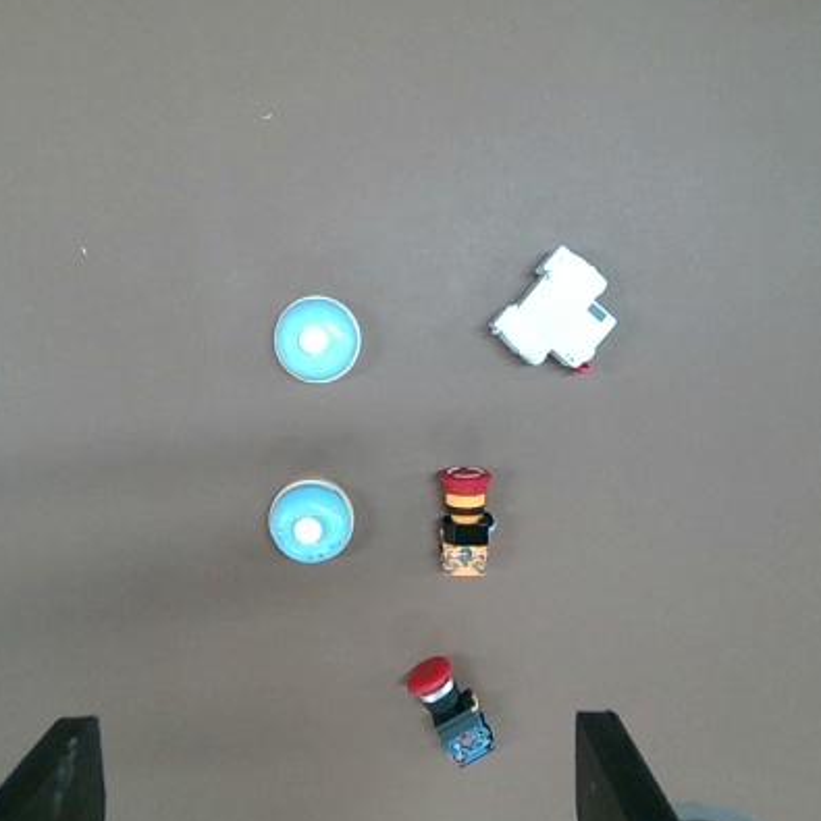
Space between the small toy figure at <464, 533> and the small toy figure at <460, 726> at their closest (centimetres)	6.9
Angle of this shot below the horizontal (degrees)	84
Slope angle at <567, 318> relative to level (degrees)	1
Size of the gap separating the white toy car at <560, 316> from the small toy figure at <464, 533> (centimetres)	8.3
